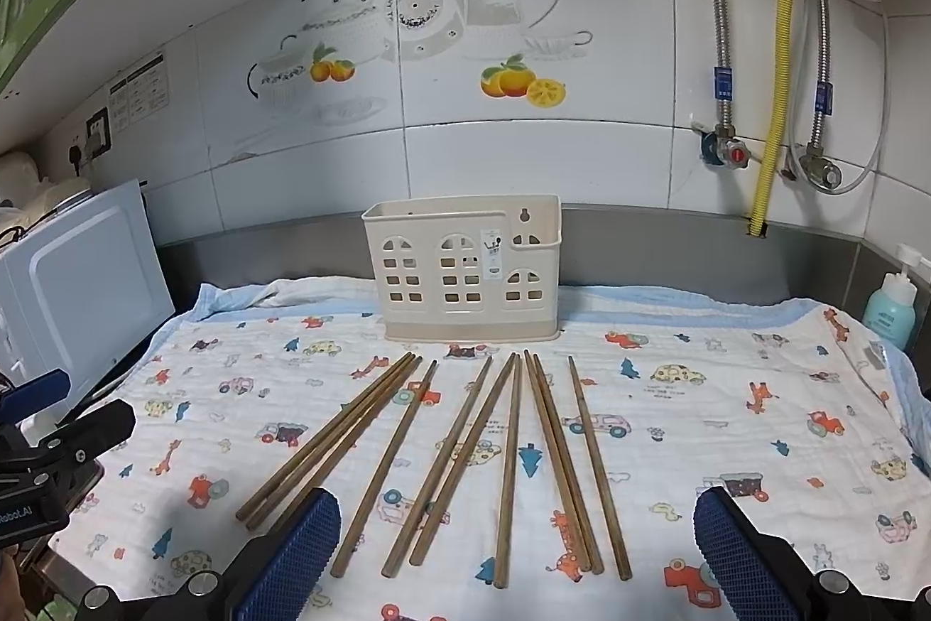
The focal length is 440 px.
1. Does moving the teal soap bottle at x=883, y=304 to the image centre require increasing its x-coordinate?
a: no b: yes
a: no
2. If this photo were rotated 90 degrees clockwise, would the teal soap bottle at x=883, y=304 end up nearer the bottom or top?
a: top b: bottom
b: bottom
